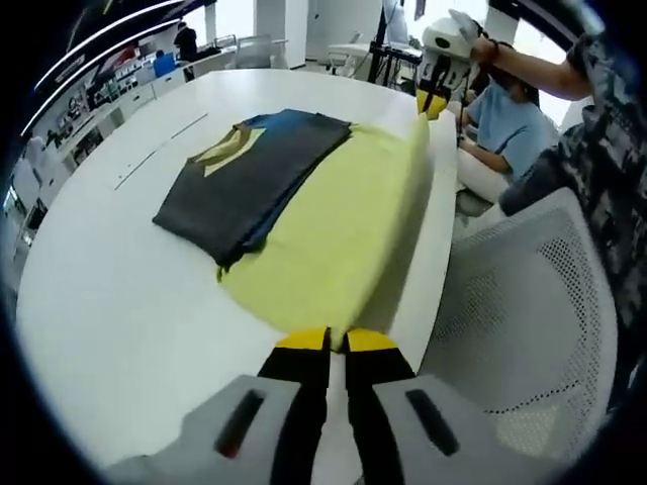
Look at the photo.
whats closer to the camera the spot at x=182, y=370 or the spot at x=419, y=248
The spot at x=182, y=370
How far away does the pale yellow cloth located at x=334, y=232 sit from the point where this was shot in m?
0.233 m
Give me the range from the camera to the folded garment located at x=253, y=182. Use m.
0.261 m
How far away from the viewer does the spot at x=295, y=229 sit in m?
0.229 m
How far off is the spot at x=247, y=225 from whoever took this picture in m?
0.222 m
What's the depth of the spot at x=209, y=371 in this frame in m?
0.144 m
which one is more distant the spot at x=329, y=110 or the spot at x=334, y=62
The spot at x=334, y=62
